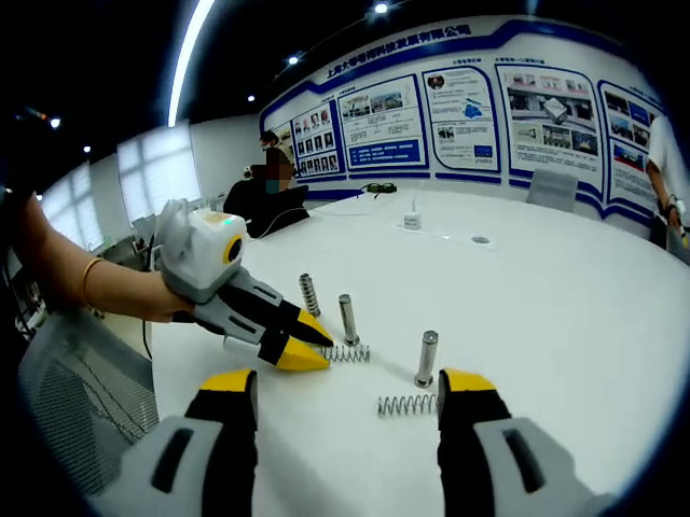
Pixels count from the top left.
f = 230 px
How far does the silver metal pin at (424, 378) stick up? approx. 2.3 inches
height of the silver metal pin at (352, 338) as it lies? approx. 2.2 inches
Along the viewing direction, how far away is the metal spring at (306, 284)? approx. 10.4 inches
